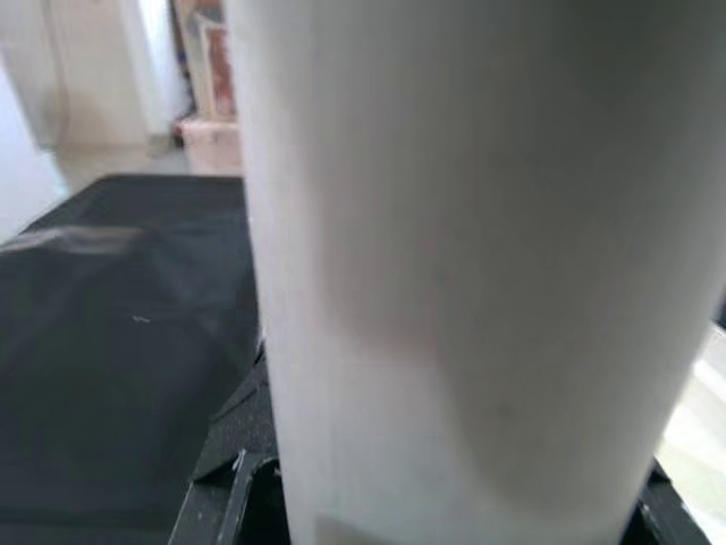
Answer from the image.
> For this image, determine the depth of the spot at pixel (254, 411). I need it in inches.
2.8 inches.
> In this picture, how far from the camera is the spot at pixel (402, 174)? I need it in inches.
1.7 inches.
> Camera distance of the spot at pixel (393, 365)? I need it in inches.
2.0 inches.
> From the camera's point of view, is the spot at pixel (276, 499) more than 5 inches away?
No.
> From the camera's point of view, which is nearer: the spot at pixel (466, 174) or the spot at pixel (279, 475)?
The spot at pixel (466, 174).
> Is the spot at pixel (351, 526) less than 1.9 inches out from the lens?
No.
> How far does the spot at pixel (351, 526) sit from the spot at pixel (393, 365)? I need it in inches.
1.1 inches.
